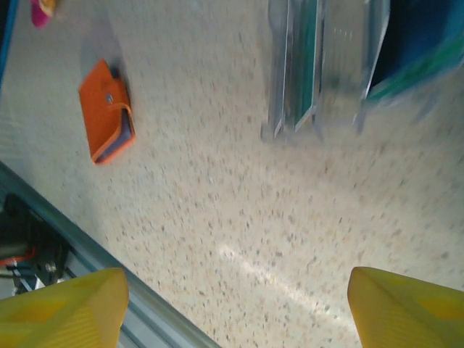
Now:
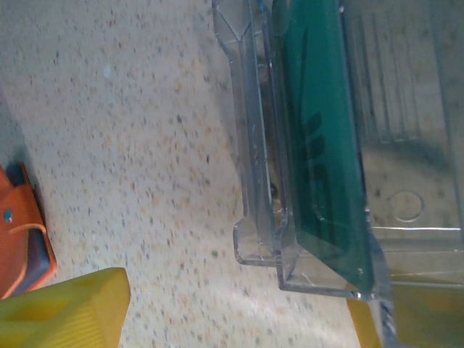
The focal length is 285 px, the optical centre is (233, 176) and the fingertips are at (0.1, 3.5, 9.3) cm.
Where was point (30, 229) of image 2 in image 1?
[122, 108]
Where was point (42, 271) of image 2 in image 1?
[126, 139]
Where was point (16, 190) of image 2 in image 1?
[115, 80]
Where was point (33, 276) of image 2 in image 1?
[120, 140]
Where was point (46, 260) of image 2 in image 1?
[129, 132]
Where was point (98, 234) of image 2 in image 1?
[170, 112]
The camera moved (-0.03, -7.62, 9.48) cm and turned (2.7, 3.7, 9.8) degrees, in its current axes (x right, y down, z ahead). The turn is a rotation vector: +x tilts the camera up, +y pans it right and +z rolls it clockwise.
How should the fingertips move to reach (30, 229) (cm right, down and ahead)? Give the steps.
In image 1: (122, 108)
Lens distortion: small
With the camera's turn undone = (122, 108) rotated by (-2.7, -3.7, -9.8) degrees = (92, 142)
Parallax in y = 142 − 229 = -87 px
Pixels from centre = 142 − 176 = -34 px
Depth = (focal length × move down − pixels from centre × move ahead) / parallax = (285 × (-7.62) − (-34) × 9.48) / (-87) = (-2171.7 − (-322.32)) / (-87) = -1849.38 / (-87) = 21.3 cm
Right of the camera ≈ -15.4 cm
Down from the camera ≈ 4.0 cm
From the fingertips = (right, down, depth) − fingertips = (-15.4, 4.0, 21.3) − (0.1, 3.5, 9.3) = (-15.5, 0.5, 12.0) cm
Between the fingers? no
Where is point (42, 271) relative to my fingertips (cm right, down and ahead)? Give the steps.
In image 1: (126, 139)
Lens distortion: small
With the camera's turn undone = (126, 139) rotated by (-2.7, -3.7, -9.8) degrees = (101, 172)
Parallax in y = 172 − 271 = -99 px
Pixels from centre = 172 − 176 = -4 px
Depth = (focal length × move down − pixels from centre × move ahead) / parallax = (285 × (-7.62) − (-4) × 9.48) / (-99) = (-2171.7 − (-37.92)) / (-99) = -2133.78 / (-99) = 21.6 cm
Right of the camera ≈ -14.7 cm
Down from the camera ≈ 7.2 cm
From the fingertips = (right, down, depth) − fingertips = (-14.7, 7.2, 21.6) − (0.1, 3.5, 9.3) = (-14.8, 3.7, 12.3) cm
Between the fingers? no
